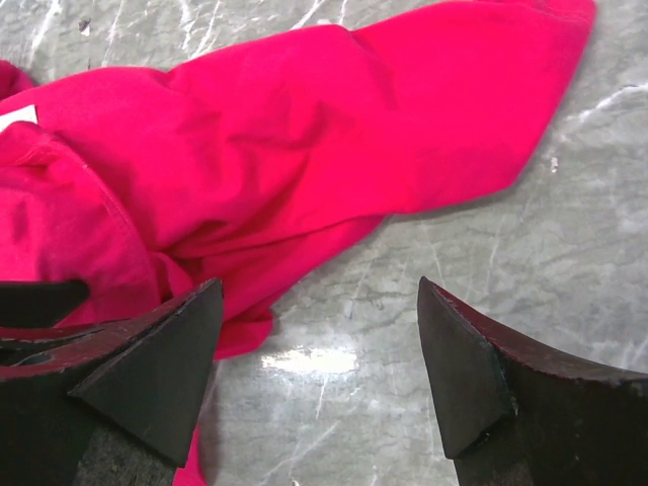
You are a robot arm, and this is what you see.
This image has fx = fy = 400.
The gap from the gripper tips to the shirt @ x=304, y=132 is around 12.4 centimeters.
